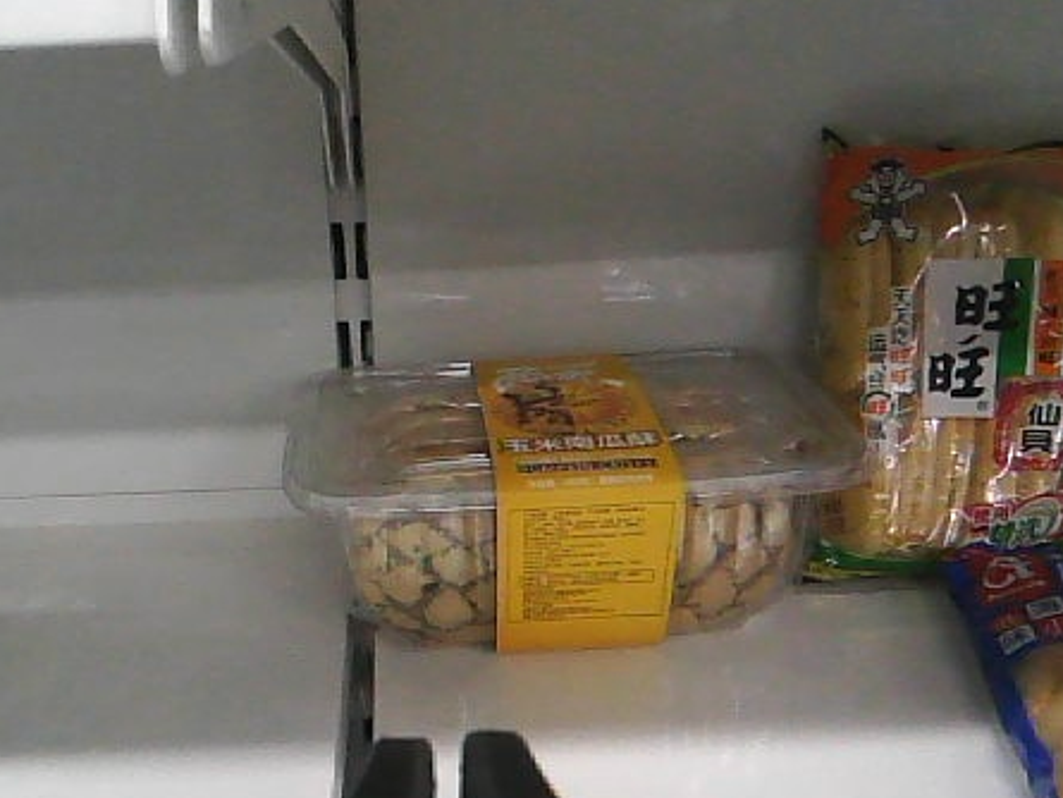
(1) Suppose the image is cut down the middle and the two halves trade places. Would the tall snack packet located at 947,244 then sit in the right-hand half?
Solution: no
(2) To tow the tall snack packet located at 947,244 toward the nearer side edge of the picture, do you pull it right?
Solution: yes
